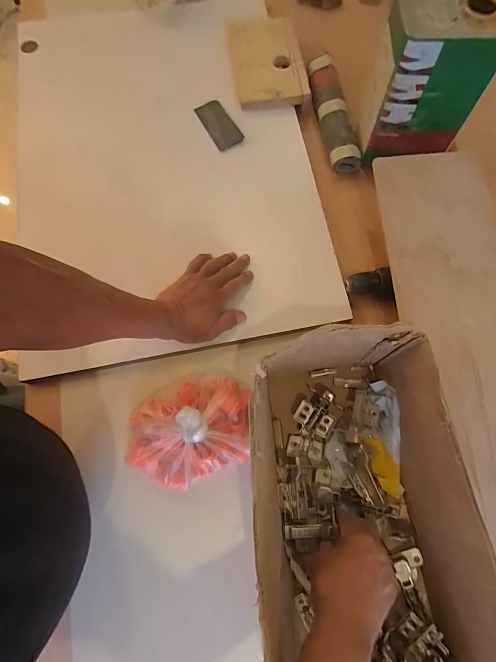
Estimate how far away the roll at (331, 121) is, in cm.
65.4
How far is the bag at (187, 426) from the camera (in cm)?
46.3
